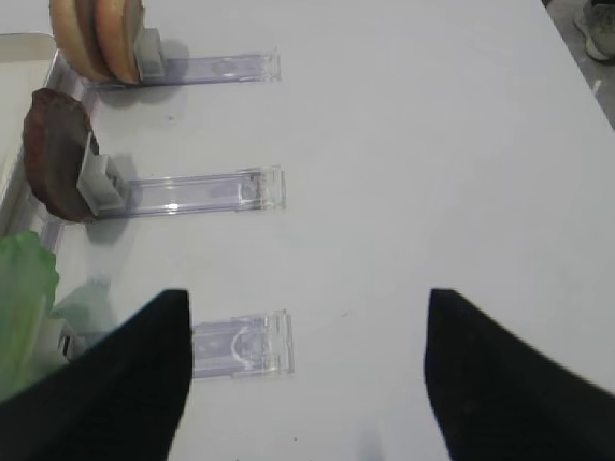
**Question:** How far is the lettuce leaf at (6, 307) to the surface at (180, 87)? Round it. Answer in a sentence.
**Answer:** In the real scene, the lettuce leaf at (6, 307) and the surface at (180, 87) are separated by 27 cm, point to point.

**Question:** So how far away from us is the surface at (245, 182) in this picture? Round it. Answer in a sentence.
**Answer:** In camera coordinates, the surface at (245, 182) has a depth of 41 cm.

**Question:** In terms of distance to the camera, which is greater: the lettuce leaf at (6, 307) or the surface at (140, 117)? Answer in a sentence.
**Answer:** Checking the lettuce leaf at (6, 307) against the surface at (140, 117), the farther from the camera turns out to be the surface at (140, 117).

**Question:** Does the surface at (202, 438) lie beyond 20 cm of the camera? (yes/no)
**Answer:** yes

**Question:** what depth is the surface at (444, 158) at
Round it. Answer in a sentence.
**Answer:** The z-distance from the camera to the surface at (444, 158) is 42 cm.

**Question:** Judge whether the surface at (180, 87) lies more than 20 cm away from the camera. (yes/no)
**Answer:** yes

**Question:** How far away from the viewer does the surface at (322, 337) sit? Round it. Answer in a sentence.
**Answer:** Relative to the camera, the surface at (322, 337) sits at a depth of 34 cm.

**Question:** Please determine how far apart the surface at (444, 158) and the surface at (202, 438) are. Round it. Answer in a sentence.
**Answer:** As the crow flies, the surface at (444, 158) to the surface at (202, 438) is 27 cm.

